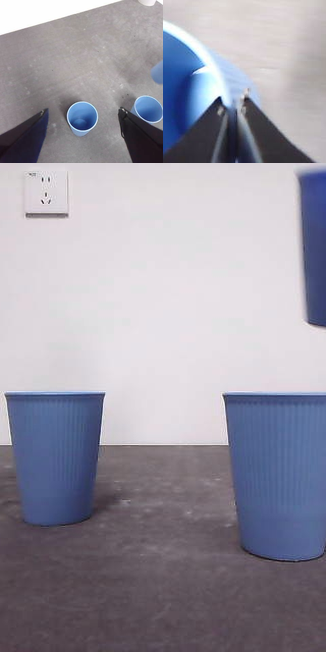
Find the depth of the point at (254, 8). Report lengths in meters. 0.441 m.
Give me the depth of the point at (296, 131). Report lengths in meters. 0.390 m.
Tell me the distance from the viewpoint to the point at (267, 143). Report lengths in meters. 0.099 m.
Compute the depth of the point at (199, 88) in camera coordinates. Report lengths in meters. 0.247 m.
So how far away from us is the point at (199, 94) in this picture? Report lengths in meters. 0.247 m.
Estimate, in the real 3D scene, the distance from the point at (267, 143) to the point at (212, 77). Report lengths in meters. 0.152 m.
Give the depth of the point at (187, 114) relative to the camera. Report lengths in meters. 0.246 m.
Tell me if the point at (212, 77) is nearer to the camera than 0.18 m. No.
